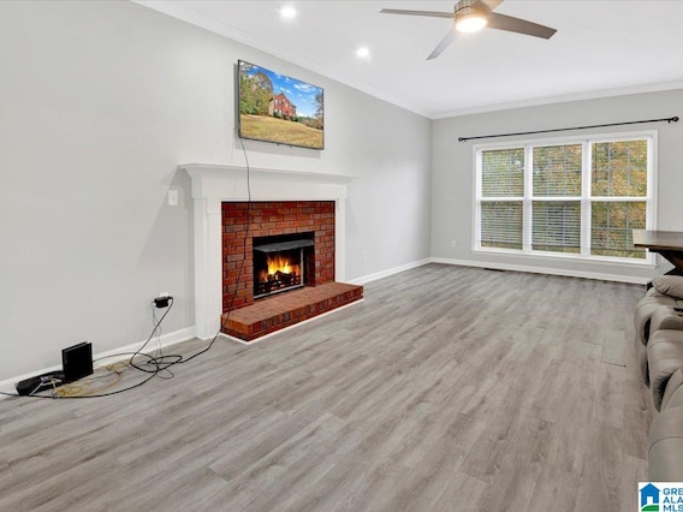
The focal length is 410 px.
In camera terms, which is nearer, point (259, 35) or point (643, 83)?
point (259, 35)

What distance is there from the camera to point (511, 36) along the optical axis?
3991 mm

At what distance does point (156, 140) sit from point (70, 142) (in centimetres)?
63

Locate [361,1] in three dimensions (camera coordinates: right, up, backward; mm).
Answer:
(153, 1992, -3216)

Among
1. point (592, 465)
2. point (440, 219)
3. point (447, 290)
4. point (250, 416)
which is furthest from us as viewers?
point (440, 219)

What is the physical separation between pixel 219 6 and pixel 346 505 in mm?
3567

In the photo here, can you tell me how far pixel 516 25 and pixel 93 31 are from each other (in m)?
2.88

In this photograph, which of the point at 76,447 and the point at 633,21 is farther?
the point at 633,21

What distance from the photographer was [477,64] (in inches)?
188

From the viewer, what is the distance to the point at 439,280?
605cm

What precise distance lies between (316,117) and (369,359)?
9.58 feet

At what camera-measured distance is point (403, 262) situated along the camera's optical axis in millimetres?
6847

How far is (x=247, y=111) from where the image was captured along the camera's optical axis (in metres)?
3.86

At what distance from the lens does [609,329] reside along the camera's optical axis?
379cm

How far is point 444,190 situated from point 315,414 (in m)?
5.99

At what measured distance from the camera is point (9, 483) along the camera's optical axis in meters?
1.70

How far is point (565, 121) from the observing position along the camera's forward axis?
20.6ft

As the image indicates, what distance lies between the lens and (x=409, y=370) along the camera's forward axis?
288 centimetres

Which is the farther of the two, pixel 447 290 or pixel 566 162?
pixel 566 162

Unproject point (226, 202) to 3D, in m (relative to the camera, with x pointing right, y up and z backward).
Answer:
(-1.04, 0.48, -3.68)

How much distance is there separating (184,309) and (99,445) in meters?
1.61

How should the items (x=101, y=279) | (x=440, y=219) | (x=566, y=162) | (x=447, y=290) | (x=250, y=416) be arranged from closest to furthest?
(x=250, y=416)
(x=101, y=279)
(x=447, y=290)
(x=566, y=162)
(x=440, y=219)

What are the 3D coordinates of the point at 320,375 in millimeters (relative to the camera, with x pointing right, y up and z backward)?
(-146, -815, -2788)
